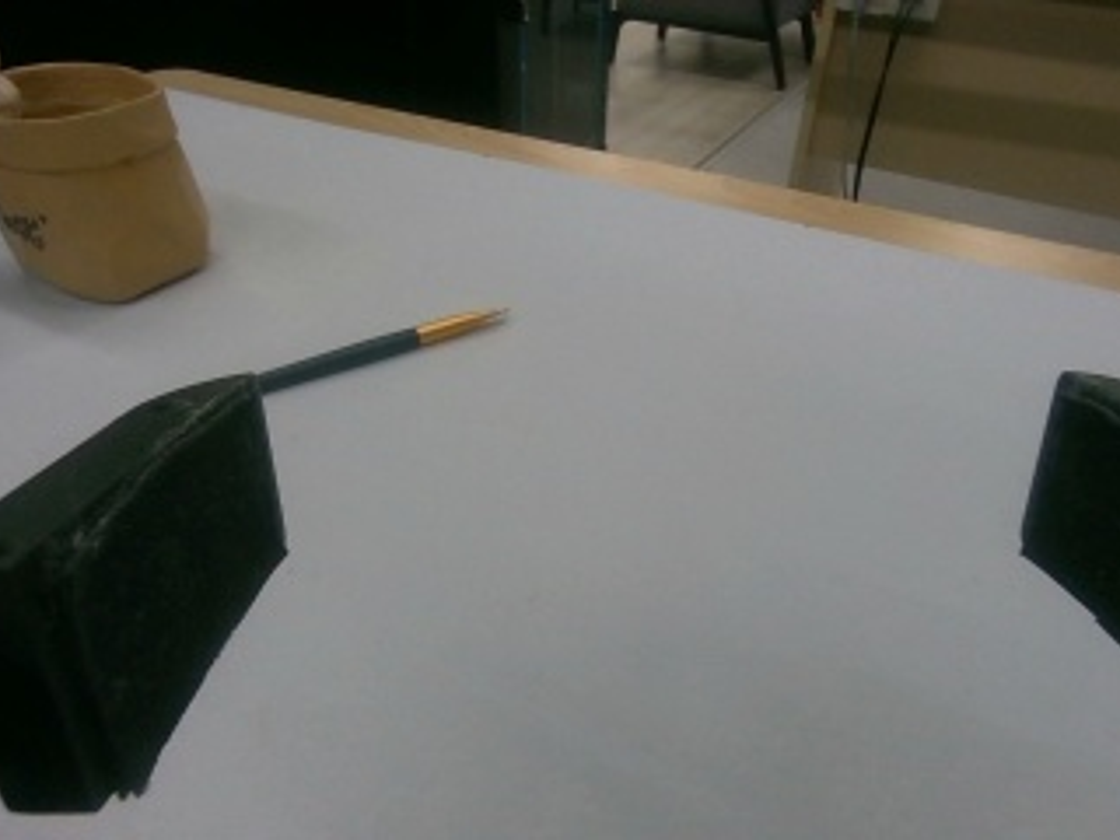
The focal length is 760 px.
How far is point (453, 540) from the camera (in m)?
0.224
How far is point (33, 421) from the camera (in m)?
0.260
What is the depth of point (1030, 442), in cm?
26.7
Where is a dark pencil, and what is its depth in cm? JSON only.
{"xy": [400, 341], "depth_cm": 29.7}
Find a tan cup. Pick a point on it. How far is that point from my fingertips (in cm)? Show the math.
Where the fingertips would meet: at (657, 464), depth ~ 11.2 cm
Tan cup: at (85, 173), depth ~ 28.8 cm
Forward = object depth - fingertip depth = 28.8 - 11.2 = 17.6 cm
Right of the fingertips ~ -20.4 cm
Down from the fingertips ~ -10.1 cm
Distance = sqrt(forward**2 + right**2 + down**2) = sqrt(17.6**2 + (-20.4)**2 + (-10.1)**2) = 28.8 cm
